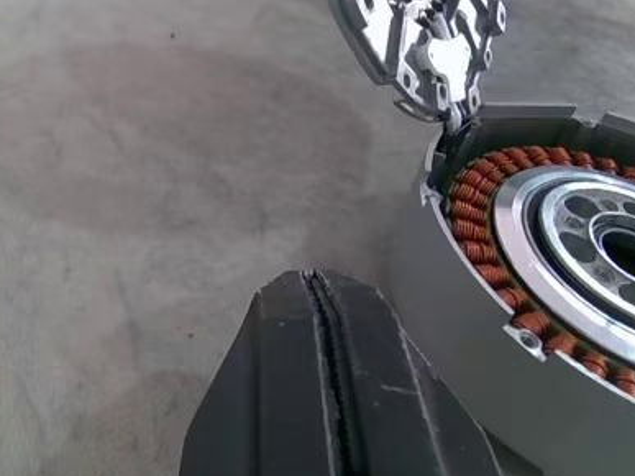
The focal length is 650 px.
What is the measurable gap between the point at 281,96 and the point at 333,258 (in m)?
0.063

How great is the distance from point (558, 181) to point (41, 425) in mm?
113

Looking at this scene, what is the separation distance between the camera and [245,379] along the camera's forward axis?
0.241ft

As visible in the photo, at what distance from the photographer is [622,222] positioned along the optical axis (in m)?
0.138

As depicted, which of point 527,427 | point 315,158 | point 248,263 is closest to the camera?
point 527,427

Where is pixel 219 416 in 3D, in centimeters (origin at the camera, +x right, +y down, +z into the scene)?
(-1.0, 1.9, 6.8)

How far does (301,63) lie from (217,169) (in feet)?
0.211

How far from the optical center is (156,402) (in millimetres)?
104

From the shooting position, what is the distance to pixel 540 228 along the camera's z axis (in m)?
0.128

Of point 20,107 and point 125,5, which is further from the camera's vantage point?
point 125,5

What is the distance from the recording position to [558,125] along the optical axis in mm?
160

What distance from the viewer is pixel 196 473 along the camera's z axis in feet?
0.198

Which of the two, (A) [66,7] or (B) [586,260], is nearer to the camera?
(B) [586,260]

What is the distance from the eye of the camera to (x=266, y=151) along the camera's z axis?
0.533 feet

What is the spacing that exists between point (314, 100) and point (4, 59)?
85 millimetres

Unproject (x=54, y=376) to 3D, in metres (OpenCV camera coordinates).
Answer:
(-0.043, 0.023, 0.102)

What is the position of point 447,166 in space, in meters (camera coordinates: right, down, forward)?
(0.028, -0.016, 0.147)

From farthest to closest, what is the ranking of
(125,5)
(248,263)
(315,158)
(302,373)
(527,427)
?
1. (125,5)
2. (315,158)
3. (248,263)
4. (527,427)
5. (302,373)

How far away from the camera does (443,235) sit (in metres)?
0.112

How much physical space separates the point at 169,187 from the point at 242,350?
0.071 m

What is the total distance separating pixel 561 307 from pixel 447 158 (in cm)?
4.3

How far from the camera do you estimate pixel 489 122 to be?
0.498ft
